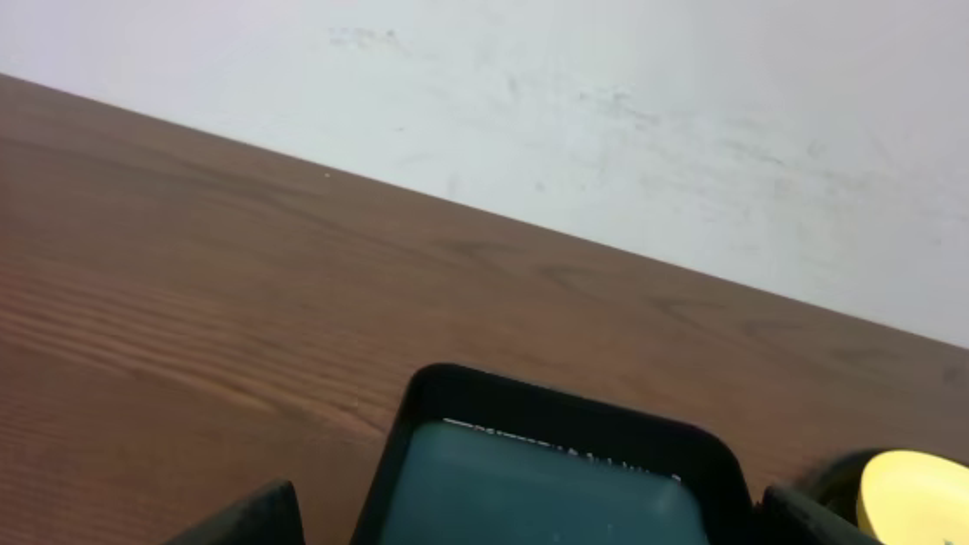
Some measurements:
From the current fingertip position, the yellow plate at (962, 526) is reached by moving 11.4 inches right, 8.6 inches down and 7.9 inches forward.
